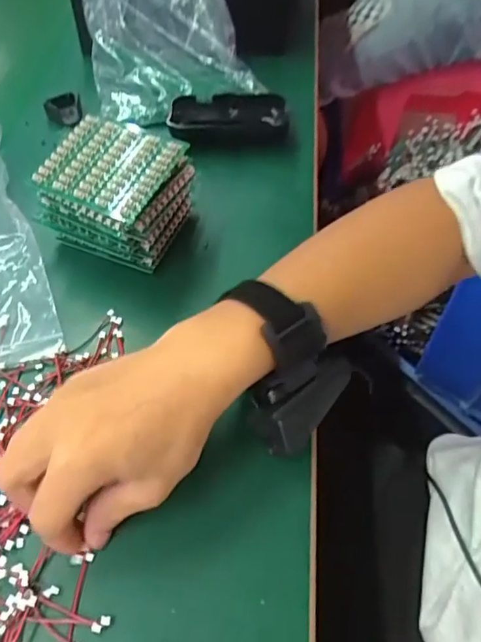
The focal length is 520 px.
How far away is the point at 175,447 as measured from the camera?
0.828 feet

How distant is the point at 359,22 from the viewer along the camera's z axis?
3.274 ft

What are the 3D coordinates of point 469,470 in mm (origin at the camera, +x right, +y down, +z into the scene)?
(182, 120, 440)

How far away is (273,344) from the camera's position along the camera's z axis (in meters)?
0.278

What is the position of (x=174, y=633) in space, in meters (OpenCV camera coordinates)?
(-0.035, 0.161, 0.269)

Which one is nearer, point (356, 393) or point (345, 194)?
point (356, 393)

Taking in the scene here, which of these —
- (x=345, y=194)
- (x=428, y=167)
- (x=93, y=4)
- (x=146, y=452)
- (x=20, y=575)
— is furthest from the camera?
(x=345, y=194)

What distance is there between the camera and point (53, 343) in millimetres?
357

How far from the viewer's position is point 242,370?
0.881ft

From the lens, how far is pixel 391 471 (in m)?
0.489

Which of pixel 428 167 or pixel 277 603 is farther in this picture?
pixel 428 167

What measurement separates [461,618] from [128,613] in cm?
24.2

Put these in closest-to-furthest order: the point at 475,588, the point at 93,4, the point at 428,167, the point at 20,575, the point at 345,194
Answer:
the point at 20,575 → the point at 475,588 → the point at 93,4 → the point at 428,167 → the point at 345,194

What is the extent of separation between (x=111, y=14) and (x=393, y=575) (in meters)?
0.596

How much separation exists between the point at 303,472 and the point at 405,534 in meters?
0.226

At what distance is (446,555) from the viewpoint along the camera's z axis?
0.414m

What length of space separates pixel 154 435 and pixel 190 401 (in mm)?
24

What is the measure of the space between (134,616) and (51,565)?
0.178 feet

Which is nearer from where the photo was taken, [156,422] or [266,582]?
[156,422]

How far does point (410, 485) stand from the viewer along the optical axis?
0.484m

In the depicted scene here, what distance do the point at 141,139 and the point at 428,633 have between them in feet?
1.337

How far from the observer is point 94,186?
0.350 meters

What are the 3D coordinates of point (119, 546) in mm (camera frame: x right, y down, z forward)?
(-69, 126, 287)
